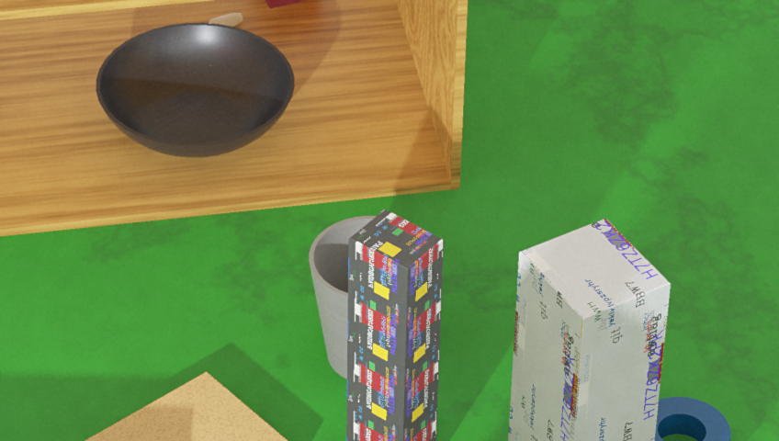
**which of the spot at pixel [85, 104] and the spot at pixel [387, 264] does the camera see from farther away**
the spot at pixel [85, 104]

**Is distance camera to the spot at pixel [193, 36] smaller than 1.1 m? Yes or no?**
no

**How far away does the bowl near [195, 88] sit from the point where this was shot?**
2.3 m

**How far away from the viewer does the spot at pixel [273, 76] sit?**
2.3 m

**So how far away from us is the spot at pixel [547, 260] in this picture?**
1.9 m

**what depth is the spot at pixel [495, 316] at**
2.1 m

